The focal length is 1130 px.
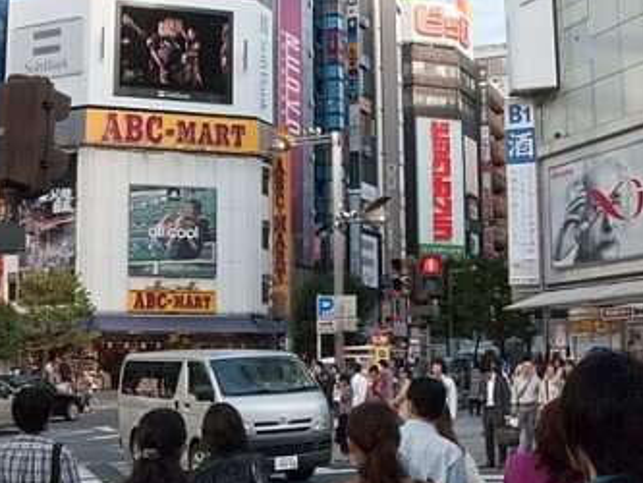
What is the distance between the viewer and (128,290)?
65.1 m

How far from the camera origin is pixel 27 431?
5.58 m

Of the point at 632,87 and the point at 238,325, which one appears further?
the point at 238,325

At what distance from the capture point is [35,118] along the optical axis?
7.25 m

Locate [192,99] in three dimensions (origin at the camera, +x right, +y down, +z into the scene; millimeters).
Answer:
(-7945, -8711, 68769)

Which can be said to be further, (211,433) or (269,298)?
(269,298)

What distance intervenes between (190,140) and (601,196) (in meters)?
35.6

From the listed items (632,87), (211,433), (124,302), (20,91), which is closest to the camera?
(211,433)

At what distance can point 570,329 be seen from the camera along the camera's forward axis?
123ft

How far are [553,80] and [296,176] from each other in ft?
115

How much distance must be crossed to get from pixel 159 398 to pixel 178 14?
53.6 m

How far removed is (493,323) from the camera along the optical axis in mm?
71485

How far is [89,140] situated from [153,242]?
23.3ft

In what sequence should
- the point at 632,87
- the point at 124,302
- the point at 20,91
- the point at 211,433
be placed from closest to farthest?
the point at 211,433 → the point at 20,91 → the point at 632,87 → the point at 124,302

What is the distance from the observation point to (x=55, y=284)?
54909 mm

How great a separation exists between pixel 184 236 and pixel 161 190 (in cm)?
310

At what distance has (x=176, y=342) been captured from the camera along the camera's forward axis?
66164 mm

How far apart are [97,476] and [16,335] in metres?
36.0

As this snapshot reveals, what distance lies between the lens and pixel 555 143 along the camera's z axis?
1576 inches

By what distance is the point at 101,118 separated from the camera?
6632cm

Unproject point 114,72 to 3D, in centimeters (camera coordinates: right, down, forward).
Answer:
(-1240, -1014, 6708)

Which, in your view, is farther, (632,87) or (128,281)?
(128,281)

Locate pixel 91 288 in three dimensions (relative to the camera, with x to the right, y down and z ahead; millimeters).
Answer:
(-13150, 2699, 64178)
